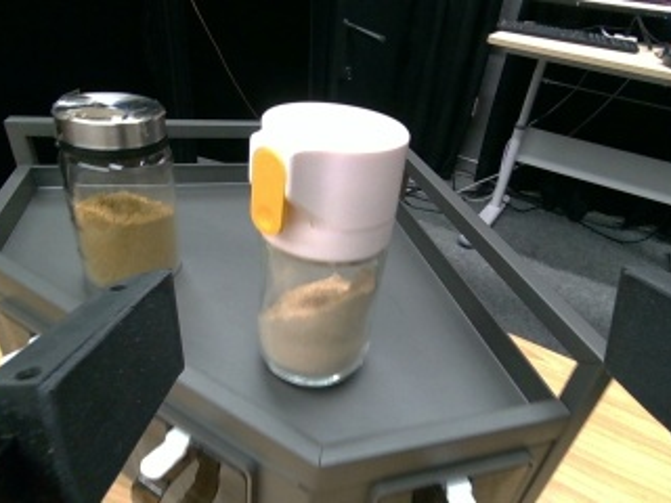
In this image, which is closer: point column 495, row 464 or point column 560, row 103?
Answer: point column 495, row 464
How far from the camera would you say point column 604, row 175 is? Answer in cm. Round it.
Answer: 207
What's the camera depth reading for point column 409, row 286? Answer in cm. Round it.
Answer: 33
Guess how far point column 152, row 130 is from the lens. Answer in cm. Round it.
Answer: 26
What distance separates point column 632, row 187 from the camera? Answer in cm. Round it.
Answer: 202
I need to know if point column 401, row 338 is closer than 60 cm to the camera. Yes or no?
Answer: yes
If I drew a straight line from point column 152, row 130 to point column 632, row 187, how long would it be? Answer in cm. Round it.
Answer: 229
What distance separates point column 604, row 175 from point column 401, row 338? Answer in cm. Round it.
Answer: 219
